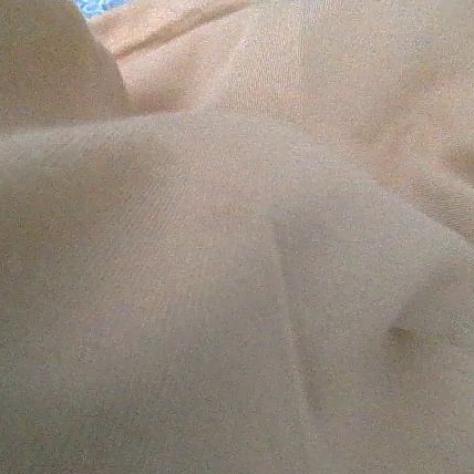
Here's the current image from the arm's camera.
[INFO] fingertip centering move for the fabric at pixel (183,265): Left: 0 cm, up: 4 cm
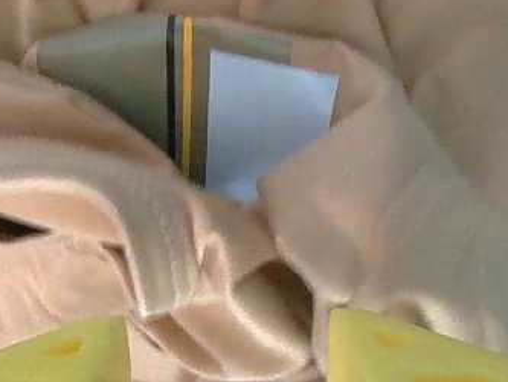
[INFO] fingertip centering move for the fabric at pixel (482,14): Right: 7 cm, up: 2 cm
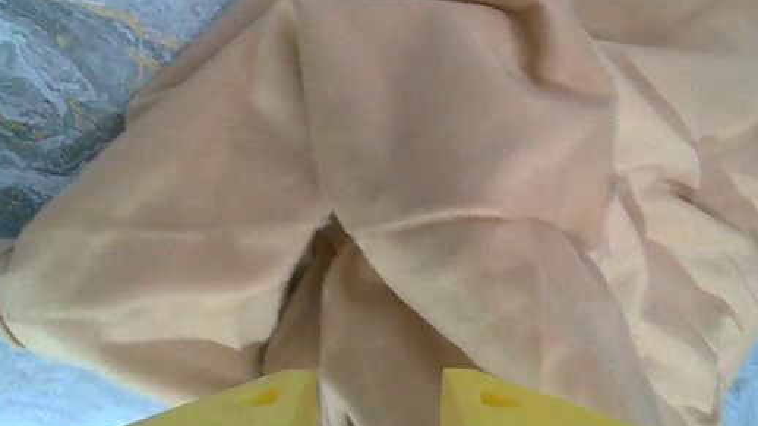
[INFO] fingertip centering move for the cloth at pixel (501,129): Right: 3 cm, up: 3 cm
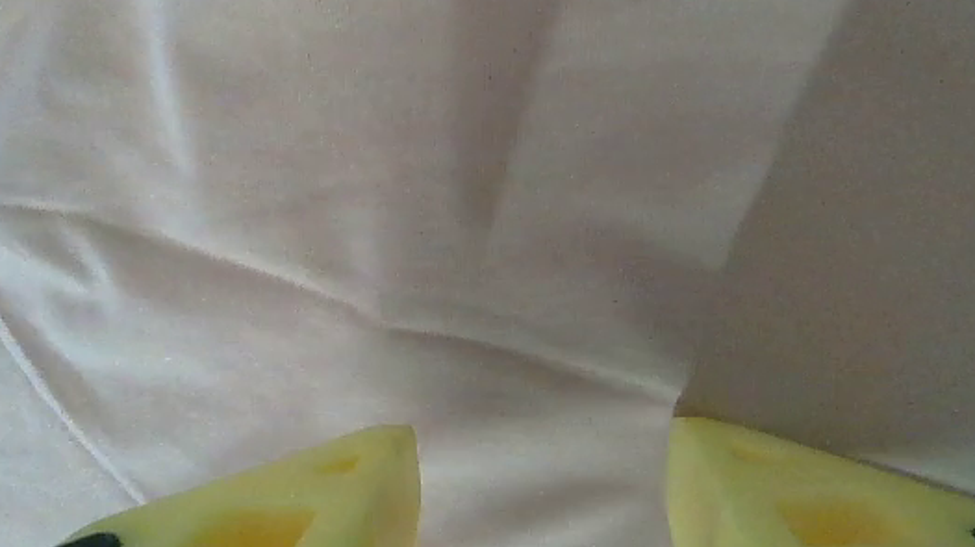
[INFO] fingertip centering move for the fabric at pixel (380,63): Left: 2 cm, up: 5 cm
